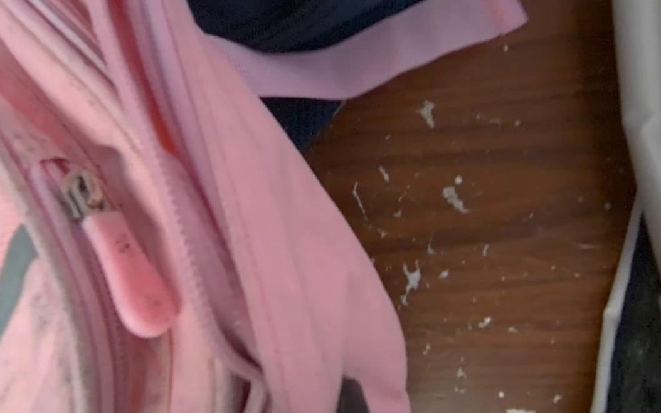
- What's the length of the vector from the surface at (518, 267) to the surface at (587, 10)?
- 0.113 metres
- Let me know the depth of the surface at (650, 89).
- 0.162 metres
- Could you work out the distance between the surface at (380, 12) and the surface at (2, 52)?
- 0.145 metres
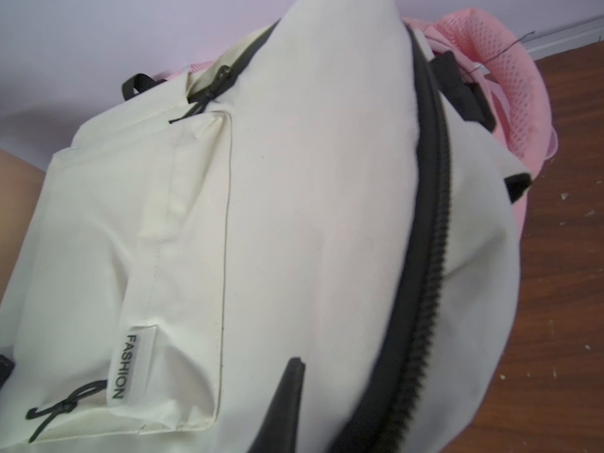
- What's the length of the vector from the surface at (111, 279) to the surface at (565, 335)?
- 0.387 metres
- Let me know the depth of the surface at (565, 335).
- 0.203 metres
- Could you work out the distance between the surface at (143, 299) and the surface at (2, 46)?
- 0.384 metres
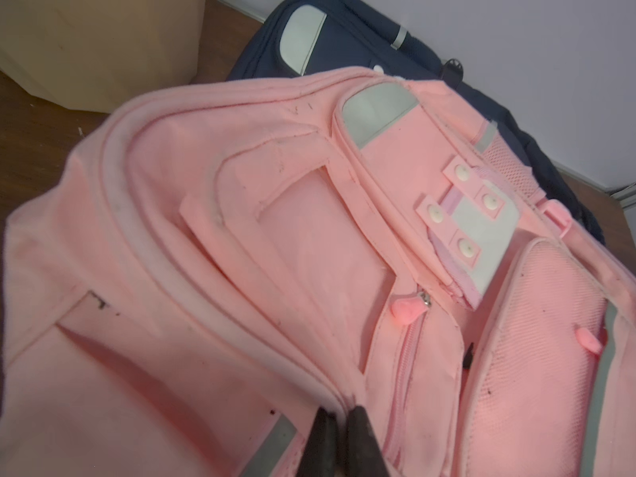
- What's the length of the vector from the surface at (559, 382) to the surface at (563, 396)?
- 0.008 metres
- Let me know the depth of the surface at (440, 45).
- 0.344 metres
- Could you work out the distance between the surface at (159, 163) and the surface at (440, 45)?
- 0.389 metres
